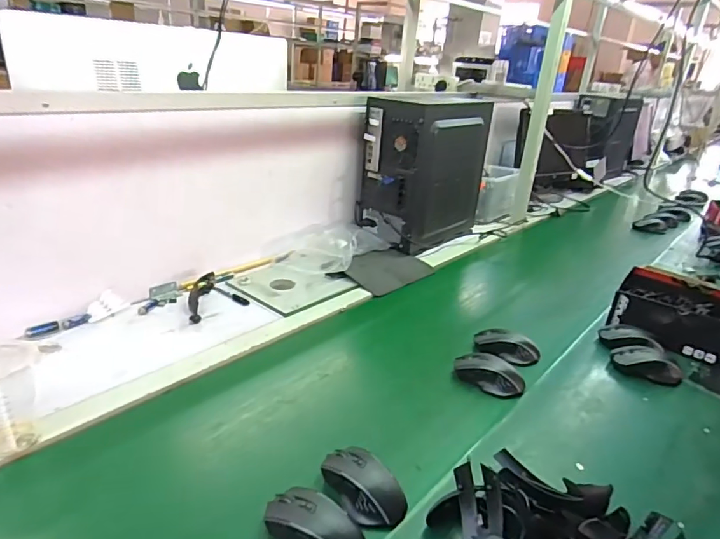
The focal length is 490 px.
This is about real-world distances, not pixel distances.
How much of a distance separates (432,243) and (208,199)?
0.625 meters

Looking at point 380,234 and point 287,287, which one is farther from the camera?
point 380,234

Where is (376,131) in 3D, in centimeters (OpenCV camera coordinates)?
(4.2, -35.4, 125.7)

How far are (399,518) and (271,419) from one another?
23.8 centimetres

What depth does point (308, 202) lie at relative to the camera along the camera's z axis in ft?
4.117

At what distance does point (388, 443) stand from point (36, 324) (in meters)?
0.637

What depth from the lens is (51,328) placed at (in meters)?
0.874

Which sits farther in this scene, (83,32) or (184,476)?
(83,32)

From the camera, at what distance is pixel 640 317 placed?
0.961 metres

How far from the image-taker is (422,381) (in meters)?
0.826

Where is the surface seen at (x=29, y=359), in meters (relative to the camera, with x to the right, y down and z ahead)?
(-0.408, 0.111, 0.606)

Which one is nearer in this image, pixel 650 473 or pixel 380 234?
pixel 650 473

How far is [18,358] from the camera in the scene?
602mm

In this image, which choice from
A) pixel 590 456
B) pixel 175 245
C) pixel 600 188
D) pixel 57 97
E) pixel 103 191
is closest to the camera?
pixel 590 456

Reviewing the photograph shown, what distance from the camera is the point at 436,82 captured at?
66.57 inches

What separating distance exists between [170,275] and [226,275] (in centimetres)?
12.8

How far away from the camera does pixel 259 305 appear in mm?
1008

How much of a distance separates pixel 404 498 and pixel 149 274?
68.2cm

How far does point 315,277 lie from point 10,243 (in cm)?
57.7

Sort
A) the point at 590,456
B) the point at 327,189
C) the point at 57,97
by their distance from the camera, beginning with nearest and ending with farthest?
the point at 590,456 < the point at 57,97 < the point at 327,189

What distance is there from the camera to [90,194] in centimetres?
85.9

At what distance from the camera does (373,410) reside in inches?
29.54

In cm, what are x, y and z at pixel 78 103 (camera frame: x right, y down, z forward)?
(-45.5, -26.9, 79.4)
